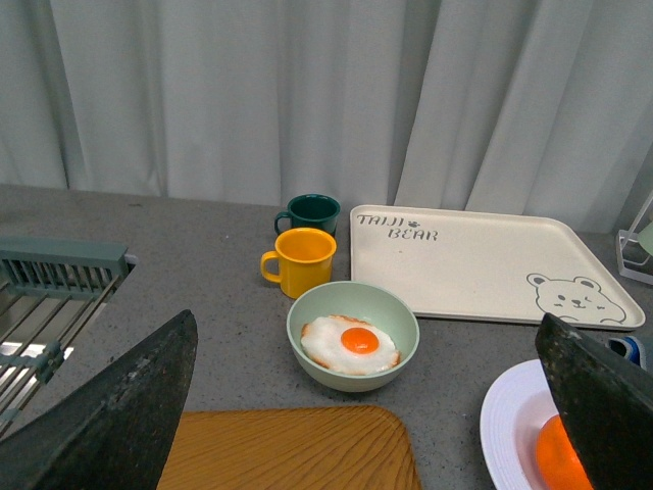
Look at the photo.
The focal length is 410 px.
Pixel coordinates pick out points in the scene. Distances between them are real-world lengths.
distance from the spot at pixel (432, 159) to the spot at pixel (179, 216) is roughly 44.0 centimeters
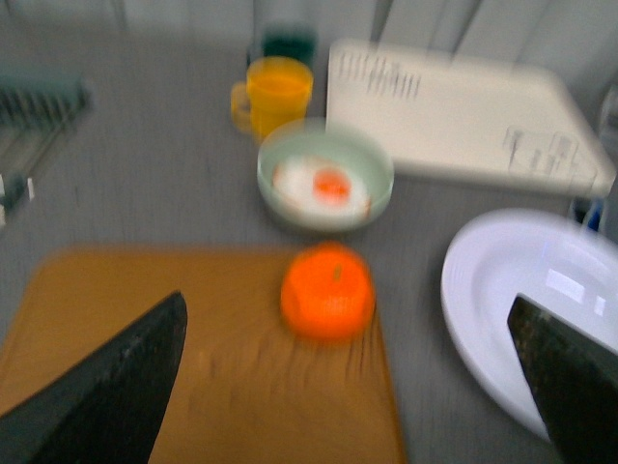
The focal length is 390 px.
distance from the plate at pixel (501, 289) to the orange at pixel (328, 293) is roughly 19.9 centimeters
